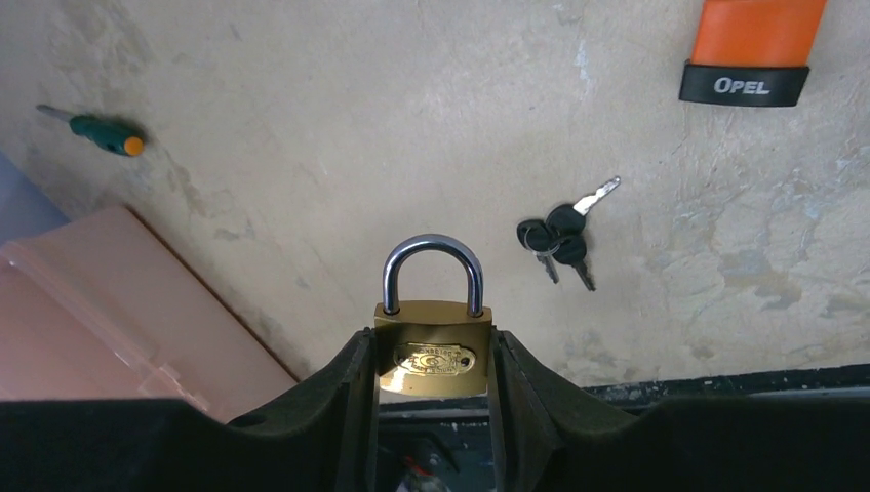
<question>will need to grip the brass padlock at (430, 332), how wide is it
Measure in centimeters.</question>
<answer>Approximately 3.6 centimeters.</answer>
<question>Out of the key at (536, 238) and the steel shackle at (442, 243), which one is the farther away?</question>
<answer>The key.</answer>
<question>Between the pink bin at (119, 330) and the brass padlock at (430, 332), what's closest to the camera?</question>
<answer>The brass padlock.</answer>
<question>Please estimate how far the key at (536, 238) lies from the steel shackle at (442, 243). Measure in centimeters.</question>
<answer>Approximately 17.4 centimeters.</answer>
